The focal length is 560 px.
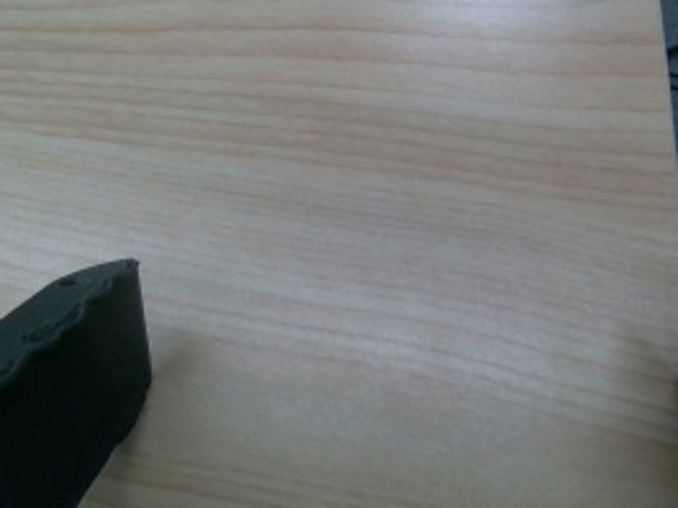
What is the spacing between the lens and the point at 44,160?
0.12m

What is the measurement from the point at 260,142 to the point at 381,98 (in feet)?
0.10

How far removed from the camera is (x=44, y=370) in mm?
64

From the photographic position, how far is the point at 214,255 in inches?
4.35

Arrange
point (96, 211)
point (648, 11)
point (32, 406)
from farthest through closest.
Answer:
point (648, 11) → point (96, 211) → point (32, 406)

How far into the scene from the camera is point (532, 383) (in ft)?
0.32

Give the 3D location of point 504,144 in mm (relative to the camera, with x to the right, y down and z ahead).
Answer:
(36, -24, 120)

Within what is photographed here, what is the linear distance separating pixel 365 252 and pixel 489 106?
0.152ft

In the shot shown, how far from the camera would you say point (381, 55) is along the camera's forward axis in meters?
0.13

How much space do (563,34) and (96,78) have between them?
0.11 m

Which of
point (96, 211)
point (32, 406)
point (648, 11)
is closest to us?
point (32, 406)

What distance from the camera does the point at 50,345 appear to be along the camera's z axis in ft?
0.21

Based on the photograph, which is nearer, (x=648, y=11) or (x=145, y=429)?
(x=145, y=429)

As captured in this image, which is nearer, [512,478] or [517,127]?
[512,478]

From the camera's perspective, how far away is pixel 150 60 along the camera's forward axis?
0.438 feet

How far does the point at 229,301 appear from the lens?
4.19 inches

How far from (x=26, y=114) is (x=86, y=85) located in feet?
0.05

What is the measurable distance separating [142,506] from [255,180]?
6.4cm

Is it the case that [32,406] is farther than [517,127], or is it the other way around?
[517,127]

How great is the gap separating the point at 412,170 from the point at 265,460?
0.06 metres

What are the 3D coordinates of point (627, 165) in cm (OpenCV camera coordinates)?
(6.2, -1.9, 11.6)

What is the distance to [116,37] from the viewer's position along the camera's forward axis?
0.450 ft

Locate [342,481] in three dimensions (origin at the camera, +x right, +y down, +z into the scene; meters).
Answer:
(0.001, 0.037, 0.092)
